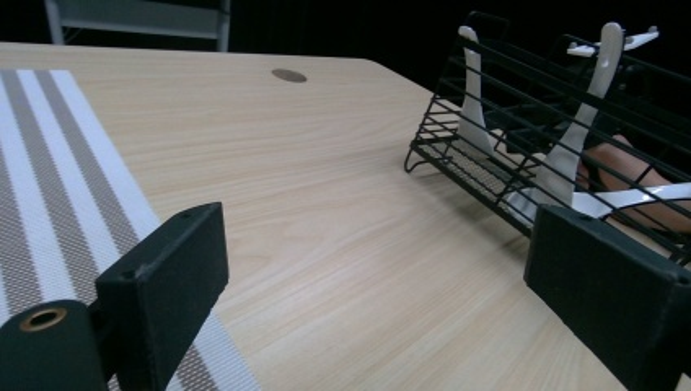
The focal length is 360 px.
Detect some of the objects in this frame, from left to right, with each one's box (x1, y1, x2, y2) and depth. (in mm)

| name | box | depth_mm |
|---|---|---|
| striped placemat | [0, 70, 259, 389] | 205 |
| white plastic utensil | [507, 182, 691, 226] | 247 |

